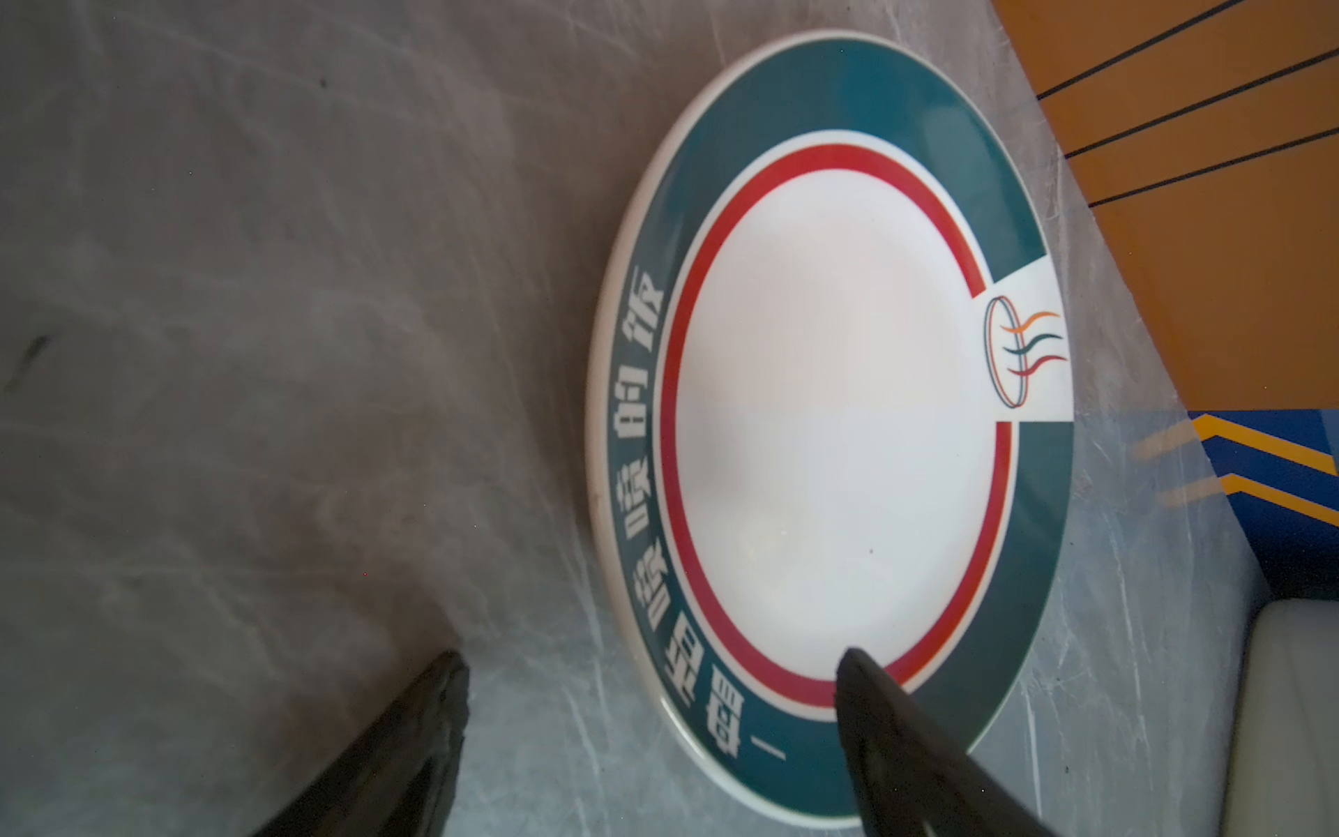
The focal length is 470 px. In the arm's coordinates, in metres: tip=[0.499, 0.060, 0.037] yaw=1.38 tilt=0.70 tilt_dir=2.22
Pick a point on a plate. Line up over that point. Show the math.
Plate: pixel (830, 388)
Going straight down, the gripper lands at: (648, 682)
Offset right in the image ≈ 0.073 m
Offset up in the image ≈ 0.059 m
Image right, in the arm's axes = (cos(yaw), sin(yaw)) = (cos(1.38), sin(1.38)) = (0.190, 0.982)
Image up, in the arm's axes = (-sin(yaw), cos(yaw)) = (-0.982, 0.190)
Move = offset right · image right + offset up · image up = 0.073 · (0.190, 0.982) + 0.059 · (-0.982, 0.190) = (-0.044, 0.083) m
Target = tip + move = (0.499, 0.060) + (-0.044, 0.083) = (0.455, 0.143) m
Distance to move = √((-0.044)² + 0.083²) = 0.094 m
Lined up already (within 0.02 m)? 0.094 ≥ 0.02, so no
